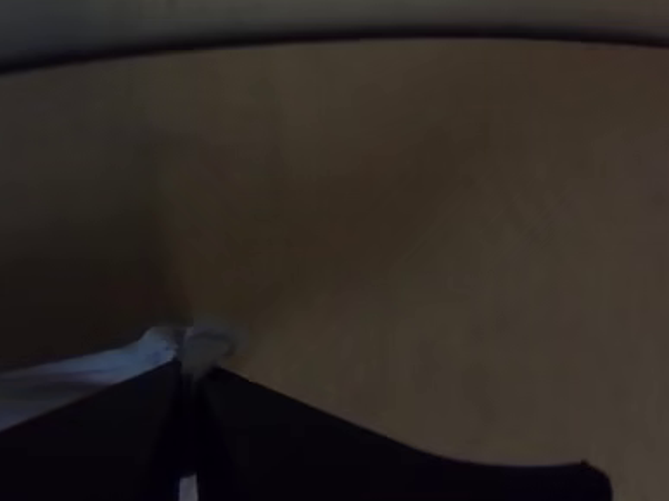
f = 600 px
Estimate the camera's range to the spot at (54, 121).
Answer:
The camera is 8 in from the spot at (54, 121).
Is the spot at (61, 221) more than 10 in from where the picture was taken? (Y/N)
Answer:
N
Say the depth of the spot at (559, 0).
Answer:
Roughly 10 in from the viewpoint.
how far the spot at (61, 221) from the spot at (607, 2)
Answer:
Somewhere around 10 in.
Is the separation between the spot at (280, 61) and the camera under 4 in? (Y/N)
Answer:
N
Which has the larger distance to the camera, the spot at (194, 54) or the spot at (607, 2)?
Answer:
the spot at (607, 2)
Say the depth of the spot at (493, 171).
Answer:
Depth: 9 in.
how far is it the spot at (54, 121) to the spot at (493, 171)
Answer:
I'd say 7 in.
